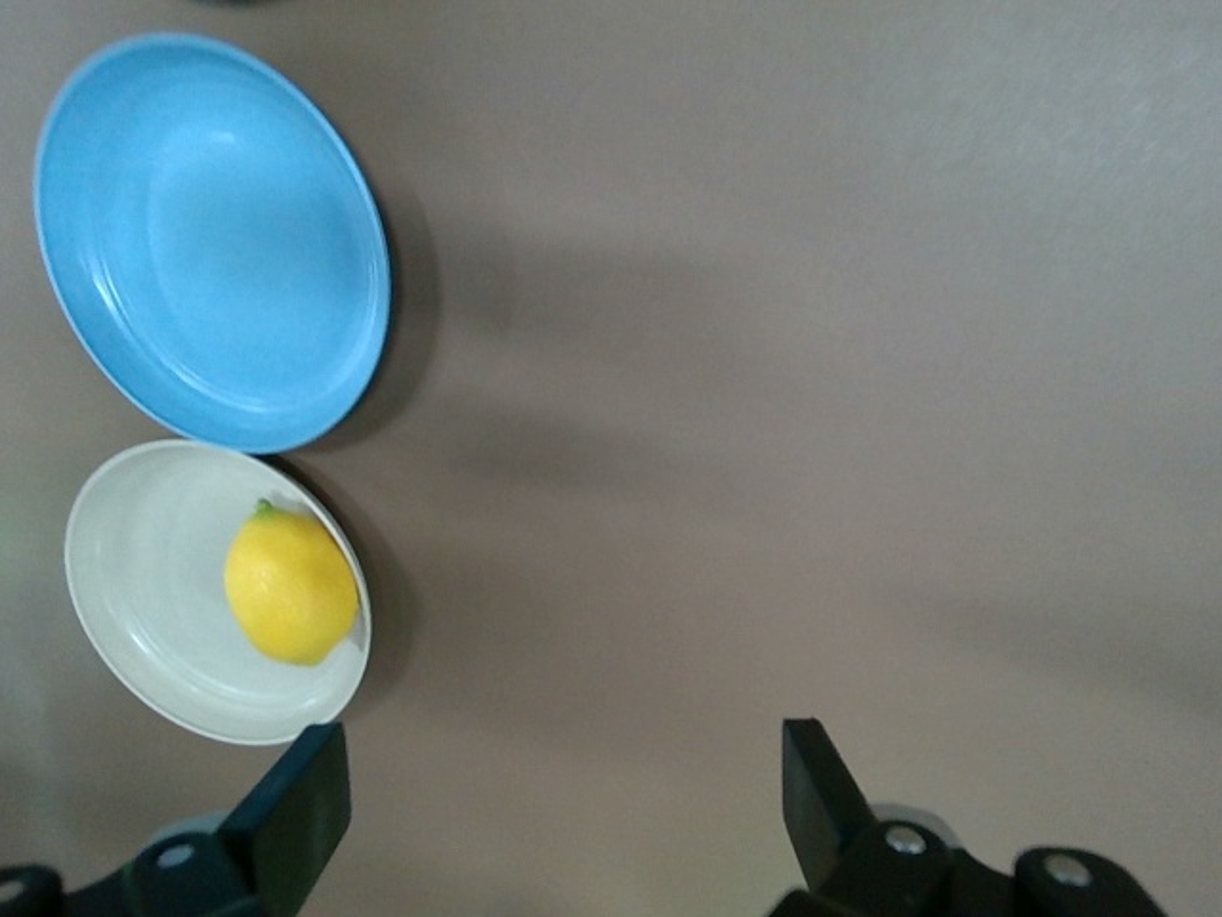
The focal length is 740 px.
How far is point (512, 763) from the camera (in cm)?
45.3
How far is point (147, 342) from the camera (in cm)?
39.9
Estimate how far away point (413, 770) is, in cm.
47.5
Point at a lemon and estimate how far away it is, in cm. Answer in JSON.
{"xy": [291, 583], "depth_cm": 38.2}
